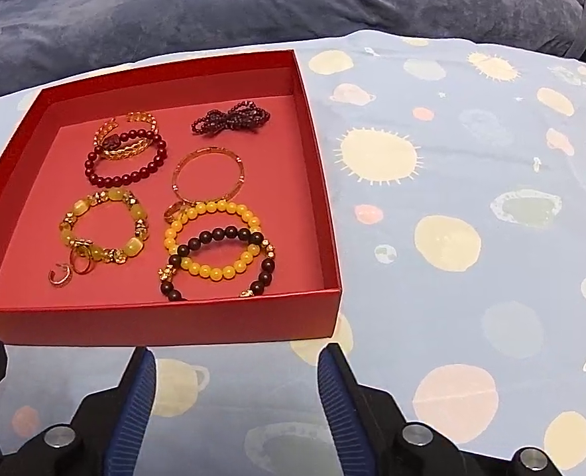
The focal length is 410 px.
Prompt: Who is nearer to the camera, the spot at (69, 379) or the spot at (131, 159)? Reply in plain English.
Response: The spot at (69, 379) sits closer.

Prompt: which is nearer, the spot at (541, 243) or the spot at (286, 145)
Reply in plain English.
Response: It looks like the spot at (541, 243) is nearer.

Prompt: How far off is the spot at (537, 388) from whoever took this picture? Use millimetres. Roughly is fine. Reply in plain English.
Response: Estimated at 196 mm.

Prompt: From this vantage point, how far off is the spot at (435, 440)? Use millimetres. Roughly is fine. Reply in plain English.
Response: Maybe 73 mm.

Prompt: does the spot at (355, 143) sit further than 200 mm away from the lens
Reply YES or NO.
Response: YES

